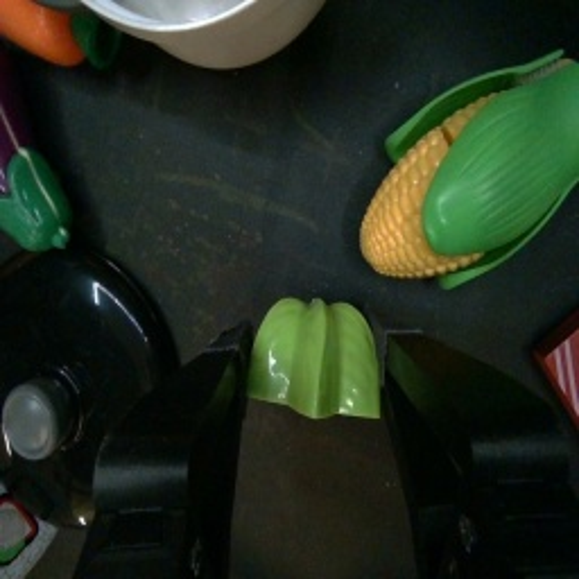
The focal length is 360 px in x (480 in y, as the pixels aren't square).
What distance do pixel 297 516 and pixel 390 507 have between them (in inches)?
1.91

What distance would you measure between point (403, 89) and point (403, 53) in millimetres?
11

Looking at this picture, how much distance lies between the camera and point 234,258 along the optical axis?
0.559 feet

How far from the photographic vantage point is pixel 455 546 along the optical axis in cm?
8.2

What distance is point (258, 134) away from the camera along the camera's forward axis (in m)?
0.160

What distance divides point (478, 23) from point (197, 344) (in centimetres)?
16.3

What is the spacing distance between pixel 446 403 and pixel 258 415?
0.391 ft

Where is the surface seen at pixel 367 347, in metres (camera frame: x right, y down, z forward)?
(0.028, 0.016, 0.129)

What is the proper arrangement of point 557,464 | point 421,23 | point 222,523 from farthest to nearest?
point 421,23
point 222,523
point 557,464

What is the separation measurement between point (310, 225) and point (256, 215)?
0.084 feet

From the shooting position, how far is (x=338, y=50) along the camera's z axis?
0.150 metres

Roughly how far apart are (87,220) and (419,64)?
16.5 centimetres

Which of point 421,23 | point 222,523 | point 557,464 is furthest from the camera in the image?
point 421,23

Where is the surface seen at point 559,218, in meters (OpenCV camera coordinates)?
(0.111, -0.022, 0.146)

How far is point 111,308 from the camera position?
0.548 feet

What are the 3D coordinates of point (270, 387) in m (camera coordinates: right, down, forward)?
(-0.007, 0.026, 0.124)

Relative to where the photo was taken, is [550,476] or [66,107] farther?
[66,107]

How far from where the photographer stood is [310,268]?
0.542ft

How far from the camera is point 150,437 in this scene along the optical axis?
74mm

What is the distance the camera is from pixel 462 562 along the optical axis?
7.9 centimetres

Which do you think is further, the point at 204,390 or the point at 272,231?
the point at 272,231

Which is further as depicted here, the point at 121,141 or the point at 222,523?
the point at 121,141

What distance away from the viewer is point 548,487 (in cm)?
7.1
